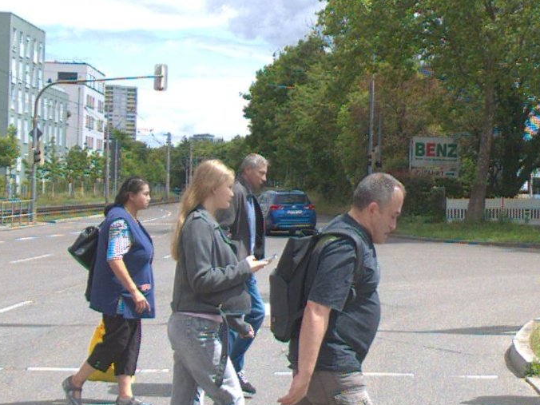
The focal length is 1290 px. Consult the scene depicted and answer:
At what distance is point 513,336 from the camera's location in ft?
45.2

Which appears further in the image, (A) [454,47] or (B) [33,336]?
(A) [454,47]

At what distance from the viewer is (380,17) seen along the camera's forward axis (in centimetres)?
4581

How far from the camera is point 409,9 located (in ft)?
148

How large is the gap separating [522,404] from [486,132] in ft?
123

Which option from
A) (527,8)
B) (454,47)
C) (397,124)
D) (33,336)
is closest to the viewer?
(33,336)

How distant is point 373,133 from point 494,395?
1891 inches

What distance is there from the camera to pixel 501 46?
41600mm

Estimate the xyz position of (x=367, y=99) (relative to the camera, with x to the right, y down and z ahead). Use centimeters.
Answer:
(458, -463, 6066)

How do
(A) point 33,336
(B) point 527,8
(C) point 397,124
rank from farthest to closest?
(C) point 397,124 → (B) point 527,8 → (A) point 33,336

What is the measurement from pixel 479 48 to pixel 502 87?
7.37 meters

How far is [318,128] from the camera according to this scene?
64.2m

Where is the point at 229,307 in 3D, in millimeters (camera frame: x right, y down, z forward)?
(-188, 475, 6158)

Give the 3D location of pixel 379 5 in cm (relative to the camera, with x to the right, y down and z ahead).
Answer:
(364, -625, 4269)

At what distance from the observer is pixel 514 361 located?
38.7 ft

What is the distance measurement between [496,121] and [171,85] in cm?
1345

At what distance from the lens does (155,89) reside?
53.4 metres

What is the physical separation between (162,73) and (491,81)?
15074mm

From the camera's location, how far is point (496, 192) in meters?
53.1

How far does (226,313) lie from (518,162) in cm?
4848

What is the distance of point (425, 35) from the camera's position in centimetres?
4712
